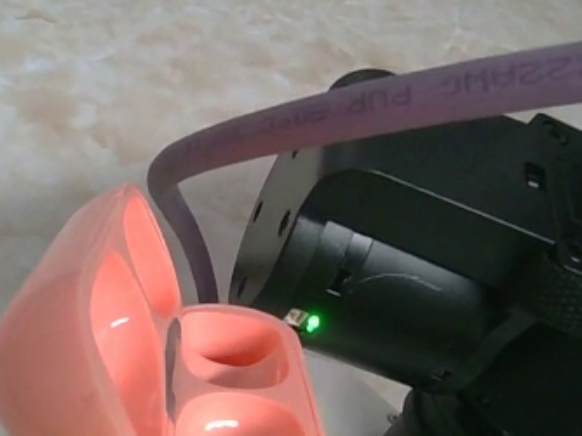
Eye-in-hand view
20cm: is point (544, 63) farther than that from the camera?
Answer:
No
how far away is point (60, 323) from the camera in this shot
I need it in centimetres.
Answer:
6.0cm
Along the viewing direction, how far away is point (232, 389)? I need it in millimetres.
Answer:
81mm
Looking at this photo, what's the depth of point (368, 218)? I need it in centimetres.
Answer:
15.0cm
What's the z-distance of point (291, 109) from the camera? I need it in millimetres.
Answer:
110mm
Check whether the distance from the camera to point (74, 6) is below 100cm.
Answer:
Yes
